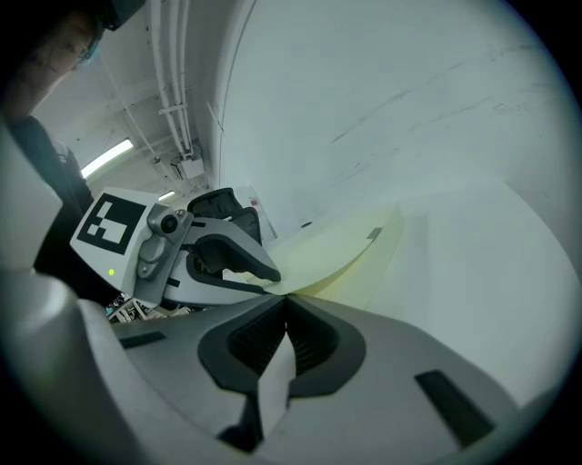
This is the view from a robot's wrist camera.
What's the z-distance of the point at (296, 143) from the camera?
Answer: Roughly 26.5 in
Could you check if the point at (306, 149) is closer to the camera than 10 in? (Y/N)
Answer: N
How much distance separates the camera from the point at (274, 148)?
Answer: Roughly 33.2 in
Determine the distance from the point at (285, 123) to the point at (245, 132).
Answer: Roughly 23.0 in
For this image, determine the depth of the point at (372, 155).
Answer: Roughly 16.1 in
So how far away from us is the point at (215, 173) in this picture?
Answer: Roughly 119.4 in
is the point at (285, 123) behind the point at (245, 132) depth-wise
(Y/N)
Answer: N
